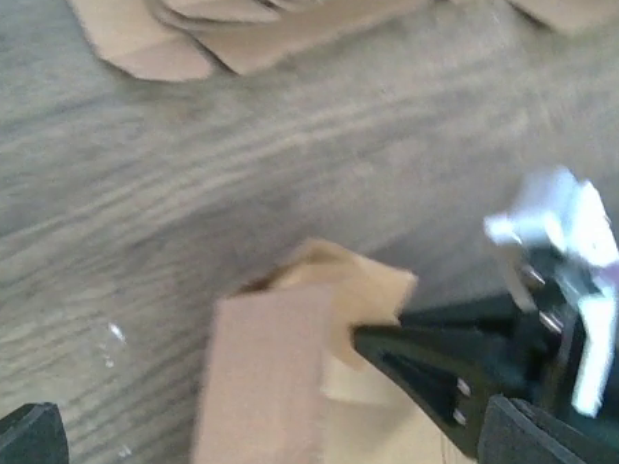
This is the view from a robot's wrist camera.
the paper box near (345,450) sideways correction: 4.1 centimeters right
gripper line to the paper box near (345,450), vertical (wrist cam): 16.2 centimeters down
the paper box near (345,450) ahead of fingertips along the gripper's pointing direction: 14.9 centimeters
